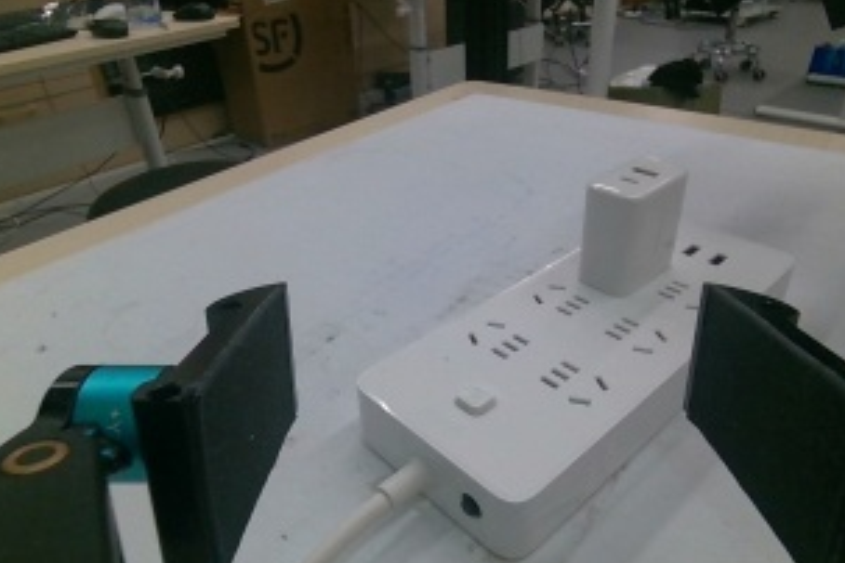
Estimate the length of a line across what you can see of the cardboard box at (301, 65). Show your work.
True span ≈ 56.9 cm
Edges: (218, 65), (352, 65)
Apparent span = 352 - 218 = 134 px
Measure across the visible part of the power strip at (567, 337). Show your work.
True span ≈ 8.9 cm
Edges: (517, 285), (656, 430)
Apparent span = √((656 - 517)² + (430 - 285)²) = 201 px
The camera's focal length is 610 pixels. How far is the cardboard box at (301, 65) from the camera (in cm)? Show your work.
Distance = focal length × true span / apparent span = 610 × 56.9 / 134 = 259.0 cm
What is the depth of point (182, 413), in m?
0.072
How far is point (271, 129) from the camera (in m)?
2.539
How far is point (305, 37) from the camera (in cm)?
249.3
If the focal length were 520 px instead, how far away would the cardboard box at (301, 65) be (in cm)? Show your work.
Distance = focal length × true span / apparent span = 520 × 56.9 / 134 = 220.8 cm
